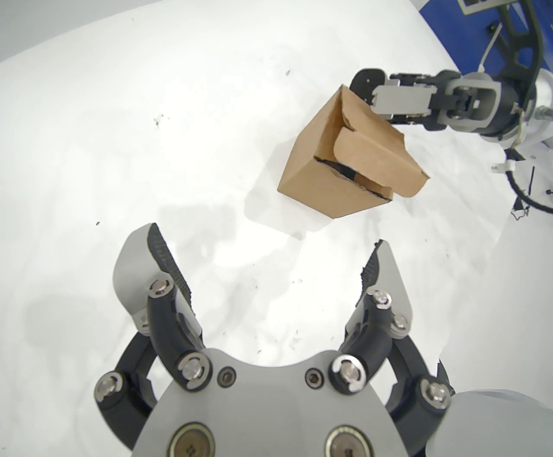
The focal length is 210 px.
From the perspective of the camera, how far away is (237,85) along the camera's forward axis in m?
0.237

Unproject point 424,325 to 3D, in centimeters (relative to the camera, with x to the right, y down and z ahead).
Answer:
(22.2, 13.1, 28.4)

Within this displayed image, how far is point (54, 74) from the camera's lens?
0.174m

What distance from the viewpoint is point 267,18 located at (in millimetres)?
265

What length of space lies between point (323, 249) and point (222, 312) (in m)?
0.133

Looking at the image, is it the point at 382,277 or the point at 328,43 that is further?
the point at 328,43

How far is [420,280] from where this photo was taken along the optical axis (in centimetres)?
29.2

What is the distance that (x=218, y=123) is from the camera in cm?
22.3

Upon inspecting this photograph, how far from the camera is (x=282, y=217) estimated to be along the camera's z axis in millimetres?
233

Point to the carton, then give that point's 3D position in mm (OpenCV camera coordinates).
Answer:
(341, 172), at (63, -53, 177)

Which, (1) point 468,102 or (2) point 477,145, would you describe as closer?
(1) point 468,102

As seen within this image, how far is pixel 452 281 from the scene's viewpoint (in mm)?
317

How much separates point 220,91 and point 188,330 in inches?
9.89

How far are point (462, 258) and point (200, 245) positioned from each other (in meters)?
0.417

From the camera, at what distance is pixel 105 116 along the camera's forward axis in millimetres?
186

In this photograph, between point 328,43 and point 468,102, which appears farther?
point 328,43

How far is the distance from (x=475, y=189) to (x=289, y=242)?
407 millimetres

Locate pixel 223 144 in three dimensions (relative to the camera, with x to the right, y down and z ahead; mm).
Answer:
(-49, -97, 222)
